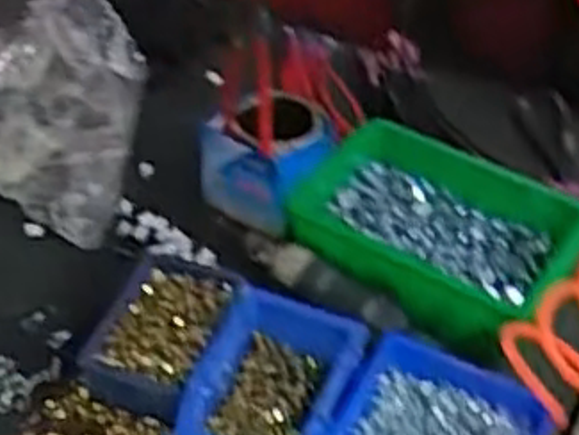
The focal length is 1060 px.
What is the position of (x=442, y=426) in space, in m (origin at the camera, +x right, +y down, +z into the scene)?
(0.121, 0.165, 0.830)

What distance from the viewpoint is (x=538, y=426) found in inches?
32.81

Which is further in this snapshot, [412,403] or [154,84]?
[154,84]

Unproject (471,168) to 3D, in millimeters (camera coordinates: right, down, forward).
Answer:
(181, -49, 1053)

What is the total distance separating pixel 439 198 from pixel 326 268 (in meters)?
0.157

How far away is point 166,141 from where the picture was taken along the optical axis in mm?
1068

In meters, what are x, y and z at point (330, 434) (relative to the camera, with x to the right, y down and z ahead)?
(0.031, 0.162, 0.787)

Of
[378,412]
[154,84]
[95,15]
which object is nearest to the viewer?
[378,412]

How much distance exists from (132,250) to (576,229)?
411mm

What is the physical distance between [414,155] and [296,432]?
1.168ft

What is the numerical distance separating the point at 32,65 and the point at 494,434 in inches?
20.74

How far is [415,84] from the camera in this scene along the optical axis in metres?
1.254

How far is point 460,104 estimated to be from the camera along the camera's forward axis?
1264 millimetres

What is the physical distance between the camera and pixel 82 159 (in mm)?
1014

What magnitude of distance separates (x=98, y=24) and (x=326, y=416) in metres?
0.438

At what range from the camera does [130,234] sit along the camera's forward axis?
3.313ft

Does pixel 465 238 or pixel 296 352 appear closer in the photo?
pixel 296 352

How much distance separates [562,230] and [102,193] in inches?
17.07

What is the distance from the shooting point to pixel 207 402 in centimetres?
83.9

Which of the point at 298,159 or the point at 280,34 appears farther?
the point at 280,34

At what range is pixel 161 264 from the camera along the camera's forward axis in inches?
36.87

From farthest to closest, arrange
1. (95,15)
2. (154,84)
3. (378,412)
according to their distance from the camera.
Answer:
1. (154,84)
2. (95,15)
3. (378,412)

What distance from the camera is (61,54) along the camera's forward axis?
3.226 ft
